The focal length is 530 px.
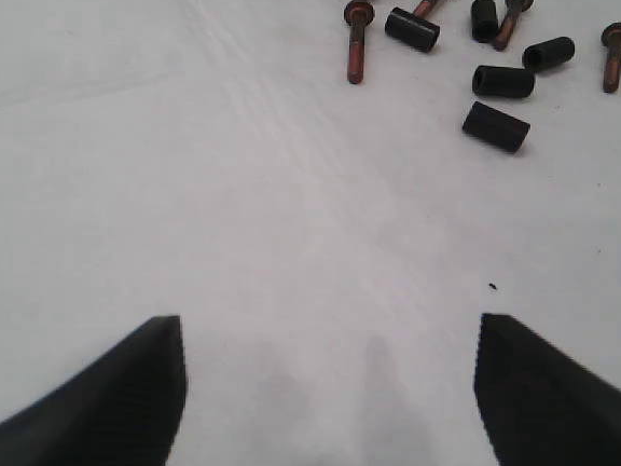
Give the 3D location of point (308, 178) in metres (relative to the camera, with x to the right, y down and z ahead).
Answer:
(-0.001, -0.028, 0.271)

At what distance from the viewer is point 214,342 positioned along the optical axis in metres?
0.21

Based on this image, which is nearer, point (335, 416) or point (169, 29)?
point (335, 416)

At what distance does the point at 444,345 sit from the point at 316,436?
6.6 cm

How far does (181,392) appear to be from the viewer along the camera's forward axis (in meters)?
0.12

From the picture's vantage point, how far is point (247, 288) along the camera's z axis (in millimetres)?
228

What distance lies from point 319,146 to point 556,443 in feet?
0.72

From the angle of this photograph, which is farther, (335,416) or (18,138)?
(18,138)

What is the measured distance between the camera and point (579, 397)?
82 mm

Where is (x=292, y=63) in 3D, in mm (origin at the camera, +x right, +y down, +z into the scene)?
(-11, -106, 329)

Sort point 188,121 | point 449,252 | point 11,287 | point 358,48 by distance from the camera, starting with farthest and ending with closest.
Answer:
1. point 358,48
2. point 188,121
3. point 449,252
4. point 11,287

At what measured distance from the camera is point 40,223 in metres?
0.24

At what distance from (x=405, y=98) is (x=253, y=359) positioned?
191 millimetres

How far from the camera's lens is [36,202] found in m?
0.24

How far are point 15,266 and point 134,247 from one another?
0.05 metres

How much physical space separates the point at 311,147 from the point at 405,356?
124 mm

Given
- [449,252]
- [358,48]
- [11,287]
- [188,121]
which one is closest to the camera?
[11,287]

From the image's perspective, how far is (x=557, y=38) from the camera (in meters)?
0.36

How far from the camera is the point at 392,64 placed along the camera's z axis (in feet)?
1.12

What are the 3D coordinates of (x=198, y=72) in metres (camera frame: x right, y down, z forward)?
(-0.065, -0.094, 0.311)

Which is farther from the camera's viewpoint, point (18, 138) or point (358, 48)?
point (358, 48)

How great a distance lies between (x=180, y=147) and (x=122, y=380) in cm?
19.9

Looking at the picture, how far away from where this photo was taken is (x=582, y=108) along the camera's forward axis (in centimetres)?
34.0
